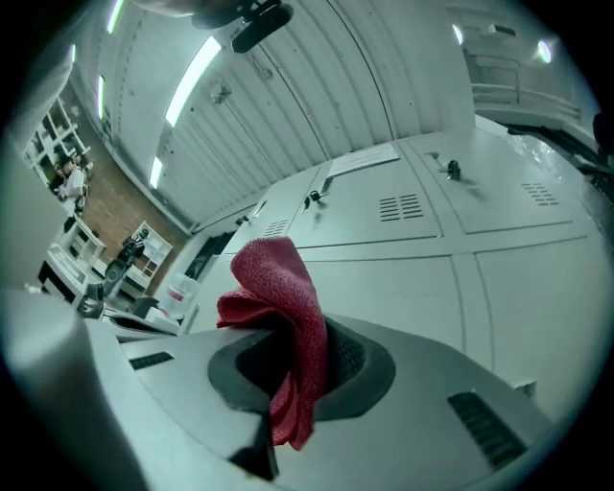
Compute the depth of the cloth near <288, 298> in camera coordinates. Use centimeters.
It's 7cm away.
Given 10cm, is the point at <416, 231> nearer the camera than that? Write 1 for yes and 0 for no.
0
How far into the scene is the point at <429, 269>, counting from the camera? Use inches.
5in or so.
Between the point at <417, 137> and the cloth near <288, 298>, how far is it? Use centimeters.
Around 59cm.
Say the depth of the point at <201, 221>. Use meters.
About 3.77m from the camera.
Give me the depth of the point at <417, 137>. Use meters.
Close to 0.35m.
